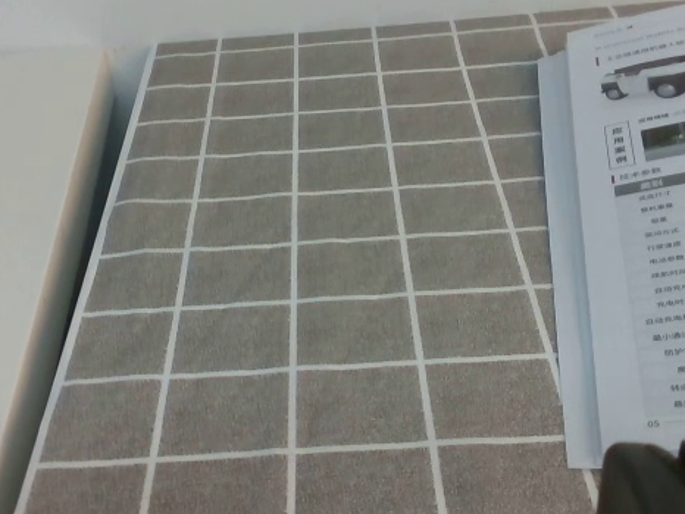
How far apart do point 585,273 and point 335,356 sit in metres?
0.11

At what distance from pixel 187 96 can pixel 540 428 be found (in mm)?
311

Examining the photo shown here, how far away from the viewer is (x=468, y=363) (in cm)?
33.7

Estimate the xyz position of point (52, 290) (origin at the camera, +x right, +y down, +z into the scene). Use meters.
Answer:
(-0.129, 0.015, 0.393)

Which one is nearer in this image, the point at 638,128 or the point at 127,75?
the point at 638,128

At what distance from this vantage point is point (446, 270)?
38.2 cm

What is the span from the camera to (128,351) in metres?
0.35

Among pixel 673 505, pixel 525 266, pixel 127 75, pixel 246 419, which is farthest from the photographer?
pixel 127 75

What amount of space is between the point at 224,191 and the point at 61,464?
17.7 cm

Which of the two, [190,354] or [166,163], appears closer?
[190,354]

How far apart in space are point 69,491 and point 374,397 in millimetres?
111

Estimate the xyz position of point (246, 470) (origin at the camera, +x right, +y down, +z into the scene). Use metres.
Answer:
(-0.033, 0.073, 0.300)

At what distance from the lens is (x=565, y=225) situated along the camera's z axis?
0.40 metres

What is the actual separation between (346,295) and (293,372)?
4.9 cm

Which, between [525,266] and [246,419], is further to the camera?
[525,266]

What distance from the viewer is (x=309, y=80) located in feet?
1.77

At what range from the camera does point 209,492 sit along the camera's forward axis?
293mm

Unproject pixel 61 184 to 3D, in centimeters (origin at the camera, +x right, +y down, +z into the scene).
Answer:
(-14.5, -3.7, 45.5)

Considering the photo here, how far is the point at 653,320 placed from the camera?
336mm

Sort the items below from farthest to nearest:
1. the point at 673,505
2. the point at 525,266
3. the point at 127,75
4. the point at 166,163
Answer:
the point at 127,75 → the point at 166,163 → the point at 525,266 → the point at 673,505

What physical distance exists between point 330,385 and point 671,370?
0.12m

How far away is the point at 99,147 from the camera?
511mm

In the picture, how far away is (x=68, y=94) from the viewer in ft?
1.75
